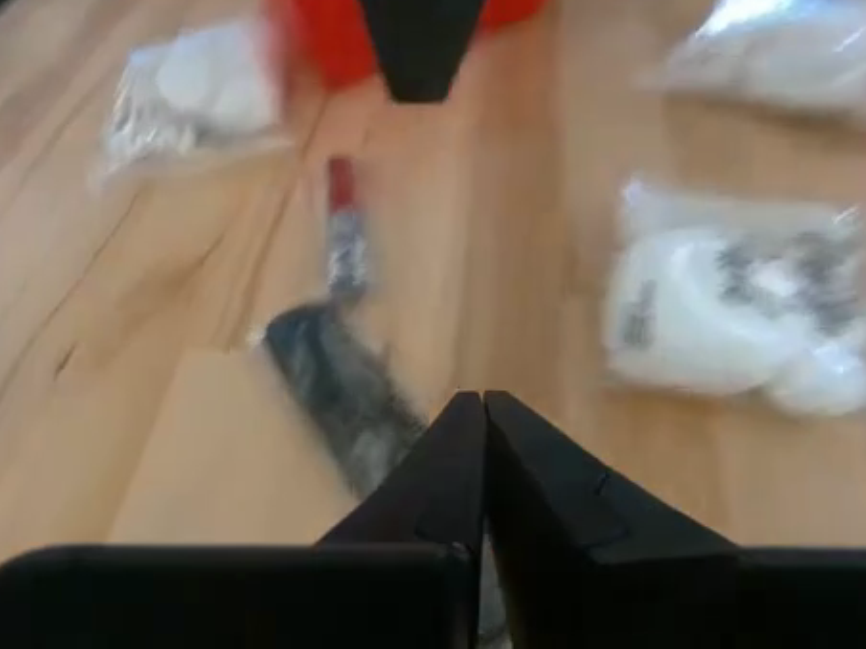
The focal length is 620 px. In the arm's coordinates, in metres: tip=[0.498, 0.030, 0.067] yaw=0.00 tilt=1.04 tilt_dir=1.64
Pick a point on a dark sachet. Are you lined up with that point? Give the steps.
Dark sachet: at (338, 385)
Where the gripper would land, going straight down: (507, 556)
Offset right in the image ≈ -0.051 m
Offset up in the image ≈ 0.056 m
Image right, in the arm's axes = (cos(yaw), sin(yaw)) = (cos(0.00), sin(0.00)) = (1.000, 0.000)
Image up, in the arm's axes = (-sin(yaw), cos(yaw)) = (0.000, 1.000)
Move = offset right × image right + offset up × image up = -0.051 × (1.000, 0.000) + 0.056 × (0.000, 1.000) = (-0.051, 0.056) m
Goal = tip + move = (0.498, 0.030) + (-0.051, 0.056) = (0.447, 0.086) m
Length of the move = √((-0.051)² + 0.056²) = 0.076 m
Lined up (within 0.02 m)? 0.076 ≥ 0.02, so no
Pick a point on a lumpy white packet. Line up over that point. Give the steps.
Lumpy white packet: at (732, 318)
Where the gripper would land, going straight down: (507, 556)
Offset right in the image ≈ 0.072 m
Offset up in the image ≈ 0.059 m
Image right, in the arm's axes = (cos(yaw), sin(yaw)) = (cos(0.00), sin(0.00)) = (1.000, 0.000)
Image up, in the arm's axes = (-sin(yaw), cos(yaw)) = (0.000, 1.000)
Move = offset right × image right + offset up × image up = 0.072 × (1.000, 0.000) + 0.059 × (0.000, 1.000) = (0.072, 0.059) m
Goal = tip + move = (0.498, 0.030) + (0.072, 0.059) = (0.570, 0.089) m
Length of the move = √(0.072² + 0.059²) = 0.093 m
Lined up before moving (within 0.02 m)? 0.093 ≥ 0.02, so no
